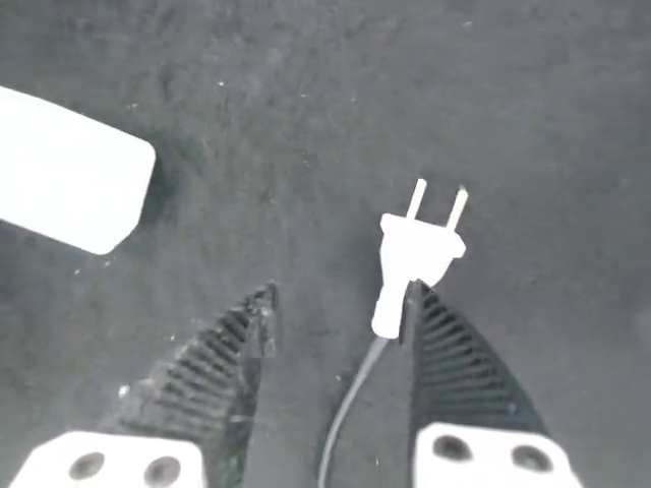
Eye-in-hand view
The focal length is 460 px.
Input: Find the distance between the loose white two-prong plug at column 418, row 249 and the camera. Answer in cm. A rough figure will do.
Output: 14 centimetres
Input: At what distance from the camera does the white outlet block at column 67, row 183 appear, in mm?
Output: 124 millimetres
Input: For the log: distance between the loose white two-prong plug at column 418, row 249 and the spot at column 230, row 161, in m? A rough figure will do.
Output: 0.06 metres
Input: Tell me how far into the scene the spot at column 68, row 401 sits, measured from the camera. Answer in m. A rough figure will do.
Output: 0.17 metres
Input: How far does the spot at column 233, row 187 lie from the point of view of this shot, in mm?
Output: 139 millimetres
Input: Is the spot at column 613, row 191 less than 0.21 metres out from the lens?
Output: yep
